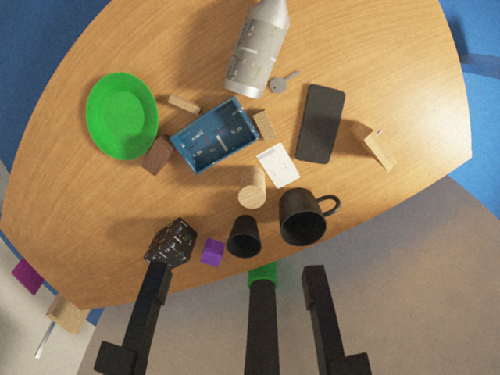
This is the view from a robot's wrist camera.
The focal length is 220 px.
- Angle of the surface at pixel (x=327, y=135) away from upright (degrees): 90
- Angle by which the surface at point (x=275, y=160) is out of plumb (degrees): 90
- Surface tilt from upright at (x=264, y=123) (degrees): 89
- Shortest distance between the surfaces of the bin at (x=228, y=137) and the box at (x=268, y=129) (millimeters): 5
